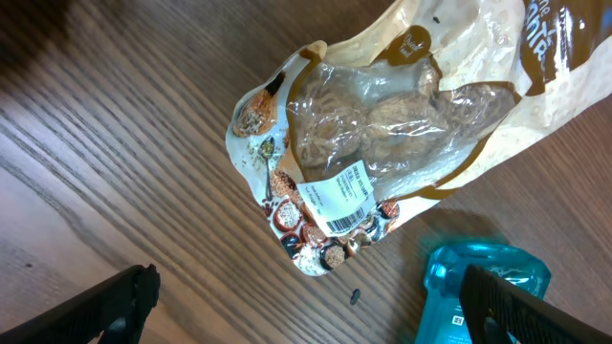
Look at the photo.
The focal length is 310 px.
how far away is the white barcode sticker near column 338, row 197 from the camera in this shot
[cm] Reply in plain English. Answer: The distance between the camera and the white barcode sticker near column 338, row 197 comes out to 17.0 cm.
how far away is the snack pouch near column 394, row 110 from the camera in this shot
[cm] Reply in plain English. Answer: The distance between the camera and the snack pouch near column 394, row 110 comes out to 15.5 cm.
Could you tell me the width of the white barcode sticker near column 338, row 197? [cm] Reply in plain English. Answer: The white barcode sticker near column 338, row 197 measures 3.6 cm across.
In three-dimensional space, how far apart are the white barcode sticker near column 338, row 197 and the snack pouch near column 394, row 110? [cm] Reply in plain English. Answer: The segment joining the white barcode sticker near column 338, row 197 and the snack pouch near column 394, row 110 has a length of 5.4 cm.
